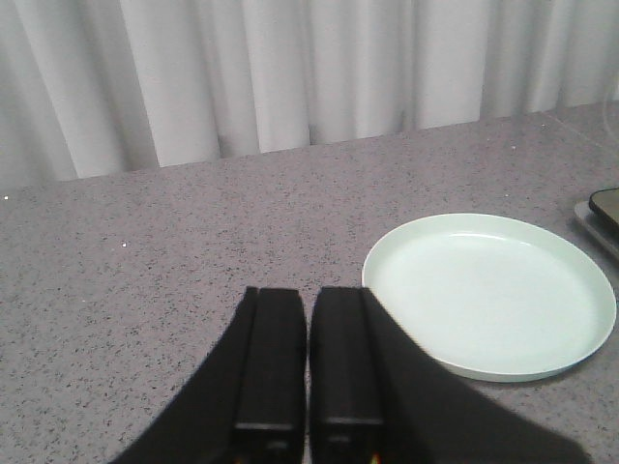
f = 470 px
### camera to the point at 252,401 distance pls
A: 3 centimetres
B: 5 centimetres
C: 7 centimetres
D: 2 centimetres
C

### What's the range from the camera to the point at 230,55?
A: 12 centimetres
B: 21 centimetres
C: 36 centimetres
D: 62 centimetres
D

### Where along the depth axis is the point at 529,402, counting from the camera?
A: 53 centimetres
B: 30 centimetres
B

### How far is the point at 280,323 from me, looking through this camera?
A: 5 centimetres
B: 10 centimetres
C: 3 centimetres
B

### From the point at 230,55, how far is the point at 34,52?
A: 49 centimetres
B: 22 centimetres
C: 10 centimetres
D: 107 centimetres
B

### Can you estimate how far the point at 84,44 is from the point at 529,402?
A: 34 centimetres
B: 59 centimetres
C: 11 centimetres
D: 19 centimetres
B

